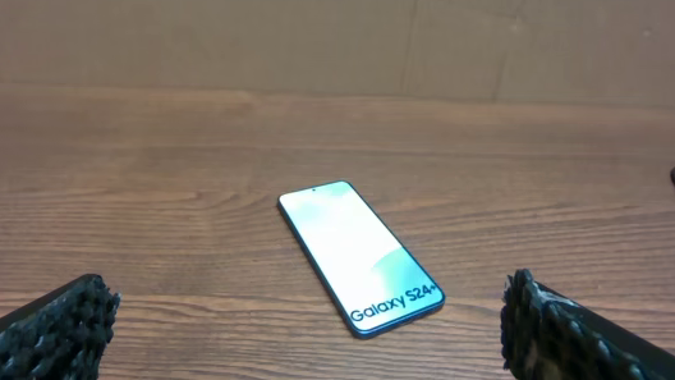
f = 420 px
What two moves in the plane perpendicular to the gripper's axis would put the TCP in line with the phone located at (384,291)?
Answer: 5.1 centimetres to the right, then 14.7 centimetres down.
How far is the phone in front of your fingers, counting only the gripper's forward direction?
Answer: 15.0 centimetres.
